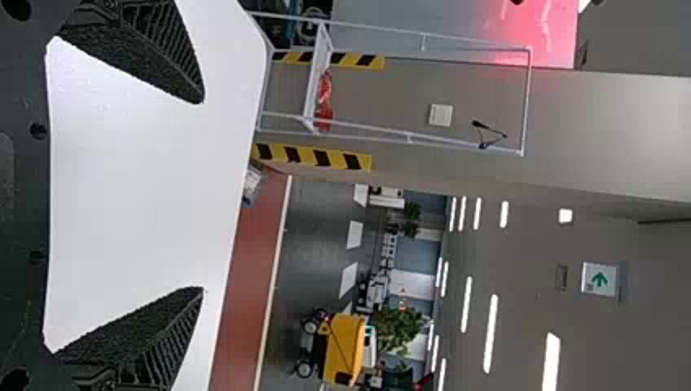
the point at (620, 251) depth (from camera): 2.68 m
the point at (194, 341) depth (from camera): 0.46 m
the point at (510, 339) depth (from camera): 4.90 m
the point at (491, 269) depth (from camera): 6.47 m
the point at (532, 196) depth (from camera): 2.22 m
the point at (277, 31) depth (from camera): 2.32 m
